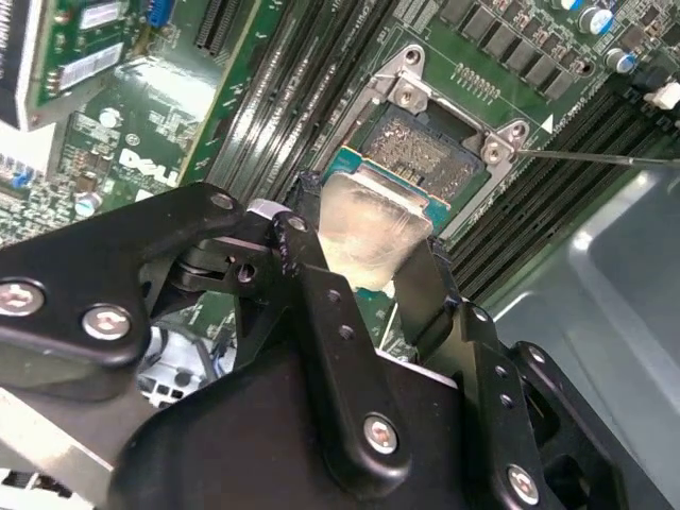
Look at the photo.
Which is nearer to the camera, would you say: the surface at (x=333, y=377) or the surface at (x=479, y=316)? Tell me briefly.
The surface at (x=333, y=377) sits closer.
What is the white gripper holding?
The gripper is black, not white, and it's at a chip with a metal lid.
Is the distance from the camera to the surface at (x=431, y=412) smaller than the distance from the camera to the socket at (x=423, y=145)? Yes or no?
Yes
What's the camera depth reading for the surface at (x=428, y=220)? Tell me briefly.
Maybe 5.8 inches.
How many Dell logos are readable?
There is one readable Dell logo.
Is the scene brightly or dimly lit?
Brightly lit
